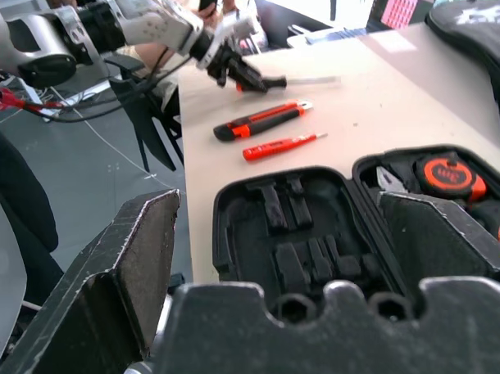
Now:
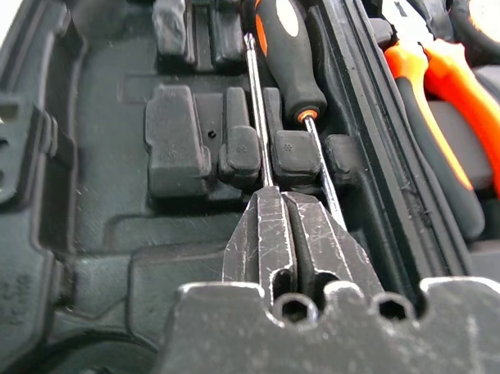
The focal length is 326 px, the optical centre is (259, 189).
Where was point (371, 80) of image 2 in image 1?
[377, 224]
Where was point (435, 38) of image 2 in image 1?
[409, 191]
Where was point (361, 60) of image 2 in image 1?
[370, 212]
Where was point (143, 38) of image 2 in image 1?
[258, 218]
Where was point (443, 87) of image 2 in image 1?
hidden
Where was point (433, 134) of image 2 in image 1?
hidden
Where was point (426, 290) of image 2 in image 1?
on the gripper
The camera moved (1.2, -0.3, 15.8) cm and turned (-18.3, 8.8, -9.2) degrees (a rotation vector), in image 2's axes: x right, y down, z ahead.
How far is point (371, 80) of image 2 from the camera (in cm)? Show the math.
Same point in image 1: (377, 224)
Lens distortion: small
Without the rotation = (377, 224) rotated by (18.3, -8.8, 9.2) degrees = (325, 134)
Disparity in y = 134 - 80 = 54 px
Pixels from centre = 134 - 189 = -55 px
Depth = (focal length · move down - pixels from centre · move ahead) / disparity = (326 · (-0.3) - (-55) · 15.8) / 54 = (-97.8 - (-869)) / 54 = 771.2 / 54 = 14.3 cm
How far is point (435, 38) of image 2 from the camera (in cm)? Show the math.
Same point in image 1: (409, 191)
Lens distortion: small
Without the rotation = (409, 191) rotated by (18.3, -8.8, 9.2) degrees = (362, 107)
Disparity in x = 362 - 435 = -73 px
Pixels from centre = 362 - 259 = 103 px
Depth = (focal length · move right - pixels from centre · move ahead) / disparity = (326 · 1.2 - 103 · 15.8) / (-73) = (391.2 - 1627.4) / (-73) = -1236.2 / (-73) = 16.9 cm
